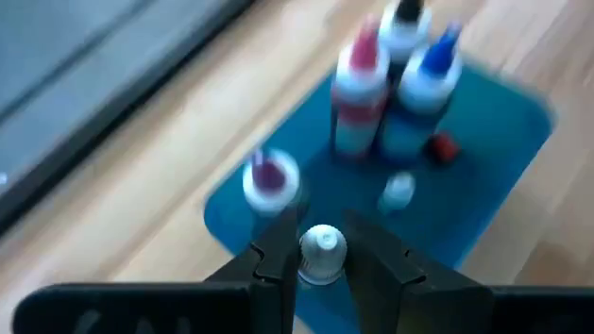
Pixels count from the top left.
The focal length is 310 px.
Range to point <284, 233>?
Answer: About 8.2 cm.
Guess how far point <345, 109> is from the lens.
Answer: 18.6 cm, roughly.
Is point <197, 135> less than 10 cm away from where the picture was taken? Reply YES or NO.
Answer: NO
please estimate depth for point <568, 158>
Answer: Maybe 23.4 cm.
